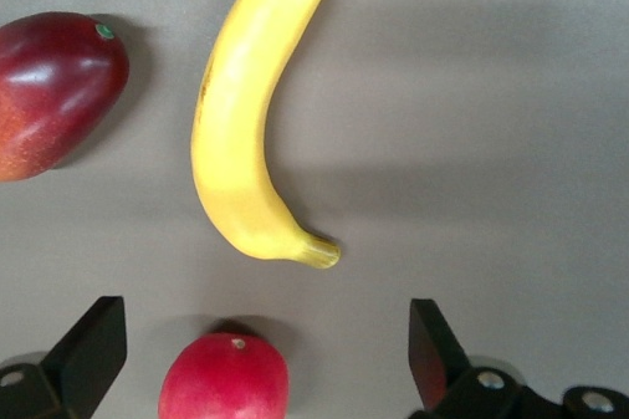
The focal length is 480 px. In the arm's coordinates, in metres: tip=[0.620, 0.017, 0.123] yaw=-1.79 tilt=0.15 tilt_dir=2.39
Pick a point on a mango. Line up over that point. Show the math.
Mango: pixel (25, 93)
Going straight down, the gripper lands at: (296, 198)
Offset right in the image: about -0.123 m
Offset up in the image: about 0.073 m
Image right, in the arm's axes = (cos(yaw), sin(yaw)) = (cos(-1.79), sin(-1.79)) = (-0.217, -0.976)
Image up, in the arm's axes = (-sin(yaw), cos(yaw)) = (0.976, -0.217)
Move = offset right * image right + offset up * image up = -0.123 * (-0.217, -0.976) + 0.073 * (0.976, -0.217) = (0.098, 0.104) m
Target = tip + move = (0.620, 0.017) + (0.098, 0.104) = (0.718, 0.121) m
Distance to move = sqrt(0.098^2 + 0.104^2) = 0.143 m
Lined up before the move (within 0.02 m)? 0.143 >= 0.02, so no
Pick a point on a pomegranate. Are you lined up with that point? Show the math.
Pomegranate: pixel (224, 384)
Going straight down, the gripper lands at: (296, 198)
Offset right in the image: about -0.038 m
Offset up in the image: about -0.088 m
Image right, in the arm's axes = (cos(yaw), sin(yaw)) = (cos(-1.79), sin(-1.79)) = (-0.217, -0.976)
Image up, in the arm's axes = (-sin(yaw), cos(yaw)) = (0.976, -0.217)
Move = offset right * image right + offset up * image up = -0.038 * (-0.217, -0.976) + (-0.088) * (0.976, -0.217) = (-0.078, 0.056) m
Target = tip + move = (0.620, 0.017) + (-0.078, 0.056) = (0.542, 0.073) m
Distance to move = sqrt((-0.078)^2 + 0.056^2) = 0.096 m
Lined up (within 0.02 m)? 0.096 >= 0.02, so no
